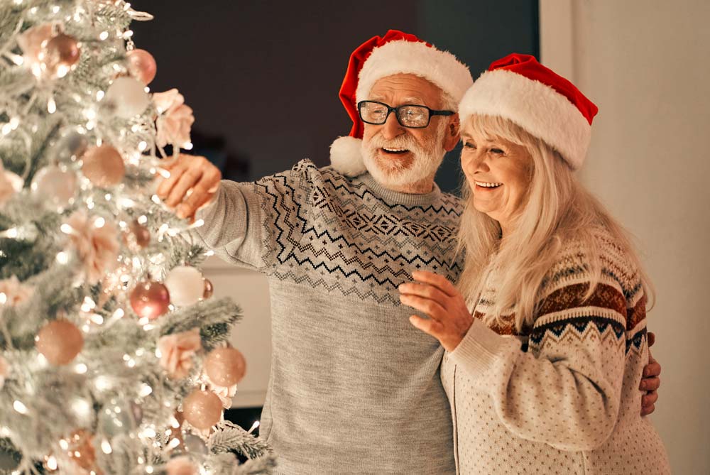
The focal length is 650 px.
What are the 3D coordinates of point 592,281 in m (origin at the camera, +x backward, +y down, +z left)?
(-1.23, 0.08, -0.45)

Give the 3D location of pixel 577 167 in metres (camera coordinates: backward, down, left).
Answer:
(-1.47, -0.16, -0.51)

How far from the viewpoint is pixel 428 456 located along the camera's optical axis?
1608mm

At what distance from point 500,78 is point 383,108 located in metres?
0.37

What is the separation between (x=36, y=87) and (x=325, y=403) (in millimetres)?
1045

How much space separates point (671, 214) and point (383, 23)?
4.07 feet

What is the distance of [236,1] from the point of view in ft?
7.59

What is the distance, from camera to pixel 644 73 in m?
2.35

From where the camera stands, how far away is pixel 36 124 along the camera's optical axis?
837 mm

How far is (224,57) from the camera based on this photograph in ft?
7.60

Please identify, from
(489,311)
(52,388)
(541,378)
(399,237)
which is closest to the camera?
(52,388)

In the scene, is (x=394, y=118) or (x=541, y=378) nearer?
(x=541, y=378)

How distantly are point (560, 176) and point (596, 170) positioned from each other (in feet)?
3.47

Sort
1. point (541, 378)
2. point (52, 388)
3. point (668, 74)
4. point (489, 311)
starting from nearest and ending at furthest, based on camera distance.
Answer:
point (52, 388) → point (541, 378) → point (489, 311) → point (668, 74)

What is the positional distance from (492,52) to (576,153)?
1153 mm

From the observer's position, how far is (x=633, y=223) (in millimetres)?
2367

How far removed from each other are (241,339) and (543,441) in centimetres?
132

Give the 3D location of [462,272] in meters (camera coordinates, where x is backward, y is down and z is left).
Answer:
(-1.67, 0.09, -0.28)

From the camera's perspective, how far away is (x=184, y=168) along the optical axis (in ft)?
3.59

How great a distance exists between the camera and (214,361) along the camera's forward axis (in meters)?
0.96

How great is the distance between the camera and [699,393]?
224cm

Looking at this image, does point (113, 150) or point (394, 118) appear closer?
point (113, 150)

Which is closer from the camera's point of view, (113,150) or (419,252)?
(113,150)
